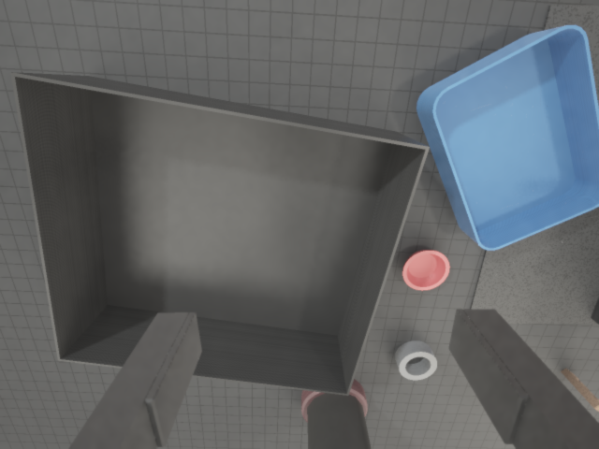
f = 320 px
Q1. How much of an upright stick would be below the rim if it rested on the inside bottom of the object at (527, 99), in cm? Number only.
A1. 3.8

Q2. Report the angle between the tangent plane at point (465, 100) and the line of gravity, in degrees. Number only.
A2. 90

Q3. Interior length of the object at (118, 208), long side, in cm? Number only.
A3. 28.5

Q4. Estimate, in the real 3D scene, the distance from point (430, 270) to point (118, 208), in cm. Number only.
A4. 35.1

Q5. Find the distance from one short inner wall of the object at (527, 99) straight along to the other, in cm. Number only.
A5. 16.0

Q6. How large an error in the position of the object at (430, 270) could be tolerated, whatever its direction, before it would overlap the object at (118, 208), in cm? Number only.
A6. 4.5

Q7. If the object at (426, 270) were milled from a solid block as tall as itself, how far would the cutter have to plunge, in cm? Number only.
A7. 1.1

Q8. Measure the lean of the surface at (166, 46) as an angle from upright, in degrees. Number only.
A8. 90

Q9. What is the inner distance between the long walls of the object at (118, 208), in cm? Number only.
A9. 25.3

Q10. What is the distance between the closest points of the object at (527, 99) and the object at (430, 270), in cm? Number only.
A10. 3.2

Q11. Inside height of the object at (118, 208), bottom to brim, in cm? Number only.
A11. 8.5

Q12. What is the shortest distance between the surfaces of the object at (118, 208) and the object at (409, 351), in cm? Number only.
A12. 8.1

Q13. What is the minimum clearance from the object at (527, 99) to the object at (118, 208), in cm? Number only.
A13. 2.3

